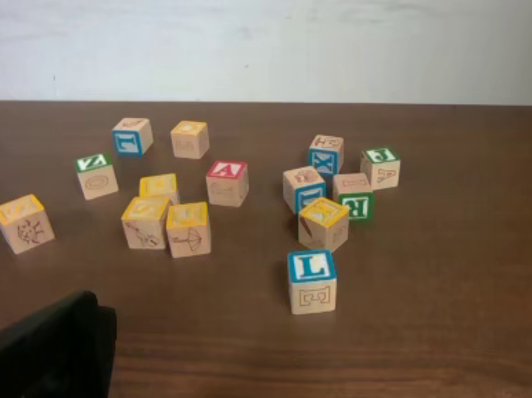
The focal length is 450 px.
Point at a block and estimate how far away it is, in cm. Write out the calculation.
Pixel: (21, 217)
Endpoints: (14, 200), (33, 246)
Size in pixels = sqrt((33 - 14)^2 + (246 - 200)^2) = 50 px
Actual size ≈ 4.0 cm
Distance = focal length * actual size / size in pixels = 450 * 4.0 / 50 = 36.0 cm
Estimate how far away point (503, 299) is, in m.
0.321
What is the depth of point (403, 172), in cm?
47.4
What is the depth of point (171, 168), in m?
0.473
